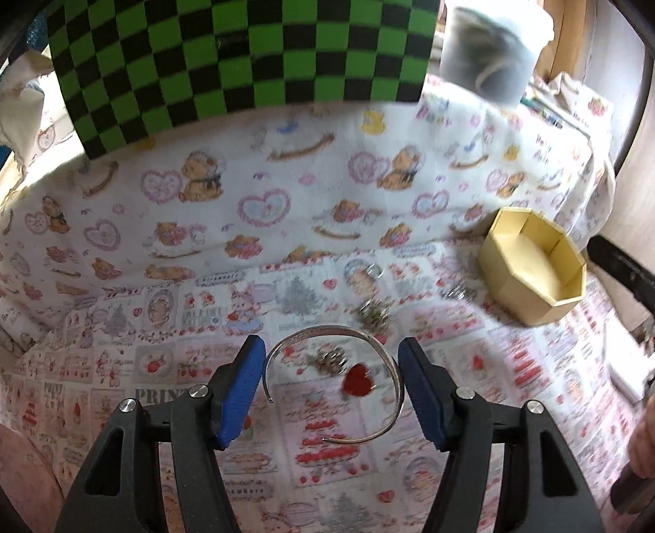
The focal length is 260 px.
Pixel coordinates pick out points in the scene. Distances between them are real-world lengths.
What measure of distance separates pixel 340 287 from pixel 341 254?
3.3 cm

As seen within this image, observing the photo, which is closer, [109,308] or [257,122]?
[257,122]

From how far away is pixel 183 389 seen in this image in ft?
0.485

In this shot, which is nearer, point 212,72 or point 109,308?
point 212,72

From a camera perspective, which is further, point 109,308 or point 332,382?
point 109,308

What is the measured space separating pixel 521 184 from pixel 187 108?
28.2cm

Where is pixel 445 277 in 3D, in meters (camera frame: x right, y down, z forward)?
(0.108, 0.010, 0.220)

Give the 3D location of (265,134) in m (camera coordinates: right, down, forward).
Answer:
(-0.034, -0.073, 0.128)

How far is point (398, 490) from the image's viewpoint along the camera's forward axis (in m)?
0.115

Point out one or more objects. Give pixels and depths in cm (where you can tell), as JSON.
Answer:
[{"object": "silver open bangle", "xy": [388, 363]}, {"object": "small metal earring", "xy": [330, 359], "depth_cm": 17.4}]

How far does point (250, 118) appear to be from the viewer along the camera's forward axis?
11.7 cm

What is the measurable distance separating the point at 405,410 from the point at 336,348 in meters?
0.067

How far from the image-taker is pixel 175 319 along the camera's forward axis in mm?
182

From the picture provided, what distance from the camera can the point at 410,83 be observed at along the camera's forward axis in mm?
98

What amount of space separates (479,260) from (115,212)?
0.315 meters

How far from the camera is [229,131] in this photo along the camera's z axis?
120 mm

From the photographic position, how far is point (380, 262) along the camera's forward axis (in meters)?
0.226

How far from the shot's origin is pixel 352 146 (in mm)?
147
